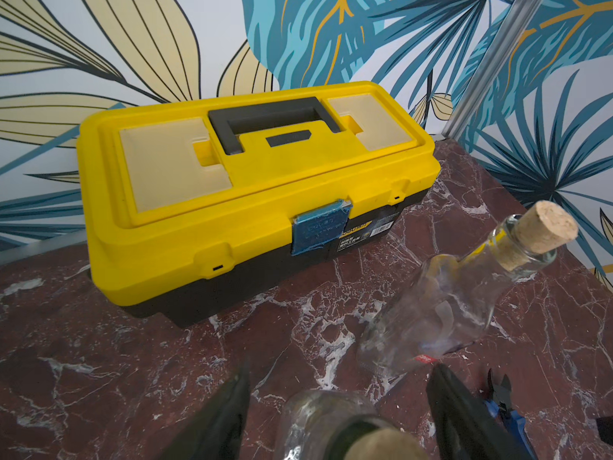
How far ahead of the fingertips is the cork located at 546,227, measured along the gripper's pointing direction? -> 48 mm
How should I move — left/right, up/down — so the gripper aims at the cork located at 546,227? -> 99 mm right / 33 mm up
